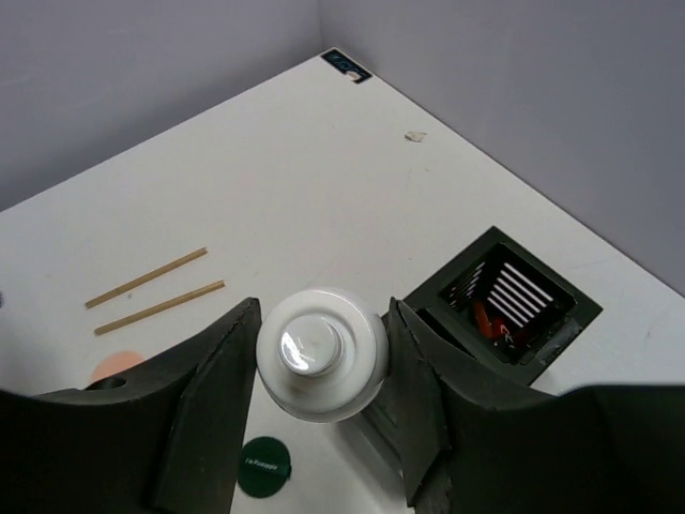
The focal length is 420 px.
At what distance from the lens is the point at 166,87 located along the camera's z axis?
66.2 centimetres

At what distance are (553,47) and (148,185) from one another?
537 mm

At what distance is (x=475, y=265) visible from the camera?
0.35 m

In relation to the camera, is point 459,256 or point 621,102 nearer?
point 459,256

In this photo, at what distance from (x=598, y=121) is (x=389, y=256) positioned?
263 millimetres

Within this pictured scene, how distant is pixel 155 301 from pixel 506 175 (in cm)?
47.8

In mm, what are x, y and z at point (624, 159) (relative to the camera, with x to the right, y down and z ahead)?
(291, -108, 429)

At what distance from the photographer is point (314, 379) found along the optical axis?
4.60 inches

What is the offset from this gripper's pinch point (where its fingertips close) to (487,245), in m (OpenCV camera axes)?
(0.128, -0.031, 0.202)

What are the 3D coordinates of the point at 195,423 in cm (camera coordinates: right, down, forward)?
(-2.8, 3.0, 7.8)

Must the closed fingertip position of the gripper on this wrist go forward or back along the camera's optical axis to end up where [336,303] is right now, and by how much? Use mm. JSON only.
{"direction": "back", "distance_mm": 23}

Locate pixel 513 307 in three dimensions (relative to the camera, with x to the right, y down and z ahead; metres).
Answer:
(0.158, 0.041, 0.389)

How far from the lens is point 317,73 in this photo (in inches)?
28.37

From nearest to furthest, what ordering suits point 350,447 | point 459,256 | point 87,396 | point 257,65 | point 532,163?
1. point 87,396
2. point 459,256
3. point 350,447
4. point 532,163
5. point 257,65

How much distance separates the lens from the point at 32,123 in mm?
581

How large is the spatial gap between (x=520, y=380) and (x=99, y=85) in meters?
0.66

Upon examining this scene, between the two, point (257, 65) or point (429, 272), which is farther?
point (257, 65)

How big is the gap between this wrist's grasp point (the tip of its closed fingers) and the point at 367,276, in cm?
34.6

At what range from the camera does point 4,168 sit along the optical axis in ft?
1.96

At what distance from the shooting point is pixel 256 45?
70.9 cm

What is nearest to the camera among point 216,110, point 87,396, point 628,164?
point 87,396

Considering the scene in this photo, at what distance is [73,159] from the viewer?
2.114ft

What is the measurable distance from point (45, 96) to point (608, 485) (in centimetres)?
73.1

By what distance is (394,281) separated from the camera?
0.49 meters

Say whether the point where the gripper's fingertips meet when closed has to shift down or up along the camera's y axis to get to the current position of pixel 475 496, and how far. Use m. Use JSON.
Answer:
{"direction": "down", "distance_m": 0.017}

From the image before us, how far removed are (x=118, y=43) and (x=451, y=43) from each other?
0.46 metres

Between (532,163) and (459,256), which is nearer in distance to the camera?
(459,256)
